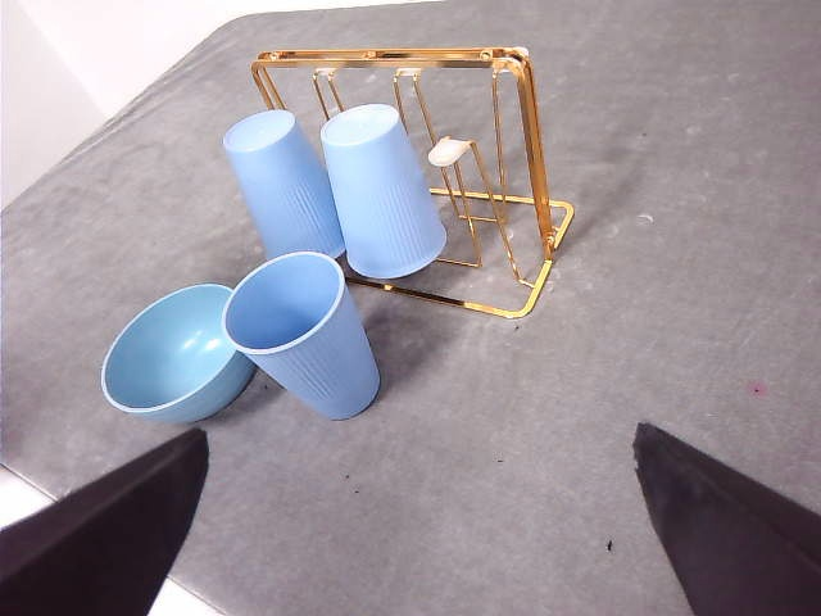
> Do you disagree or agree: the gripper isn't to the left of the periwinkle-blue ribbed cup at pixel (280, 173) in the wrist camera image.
agree
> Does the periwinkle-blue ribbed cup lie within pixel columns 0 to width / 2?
yes
